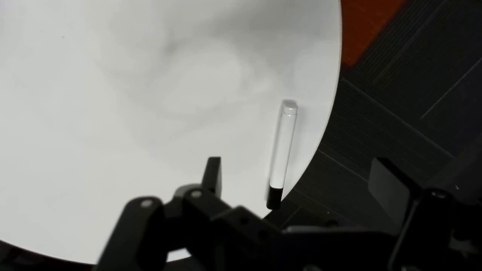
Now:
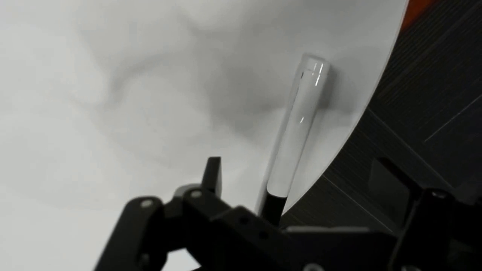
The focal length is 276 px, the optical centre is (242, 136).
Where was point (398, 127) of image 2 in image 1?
[395, 107]
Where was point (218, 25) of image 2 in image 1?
[228, 91]
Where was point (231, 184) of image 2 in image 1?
[247, 182]
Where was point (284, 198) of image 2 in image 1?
[281, 189]
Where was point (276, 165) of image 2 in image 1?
[273, 167]
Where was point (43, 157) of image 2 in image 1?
[129, 177]
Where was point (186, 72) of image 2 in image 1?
[212, 119]
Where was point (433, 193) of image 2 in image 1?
on the gripper
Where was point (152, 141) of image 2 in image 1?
[194, 161]
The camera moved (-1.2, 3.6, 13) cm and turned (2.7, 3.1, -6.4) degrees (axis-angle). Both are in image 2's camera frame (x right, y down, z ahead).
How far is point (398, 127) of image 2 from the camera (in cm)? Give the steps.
In image 1: (395, 107)
Lens distortion: small
With the camera's turn undone = (395, 107) rotated by (-2.7, -3.1, 6.4) degrees = (377, 137)
Shift in x = 377 − 398 = -21 px
Pixels from centre = 377 − 242 = 135 px
Depth = (focal length × move right − pixels from centre × move ahead) / shift = (276 × (-1.2) − 135 × 13) / (-21) = (-331.2 − 1755) / (-21) = -2086.2 / (-21) = 99.3 cm
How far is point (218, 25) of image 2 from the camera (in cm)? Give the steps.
In image 1: (228, 91)
Lens distortion: small
With the camera's turn undone = (228, 91) rotated by (-2.7, -3.1, 6.4) degrees = (218, 102)
Shift in y = 102 − 25 = 77 px
Pixels from centre = 102 − 136 = -34 px
Depth = (focal length × move down − pixels from centre × move ahead) / shift = (276 × 3.6 − (-34) × 13) / 77 = (993.6 − (-442)) / 77 = 1435.6 / 77 = 18.6 cm
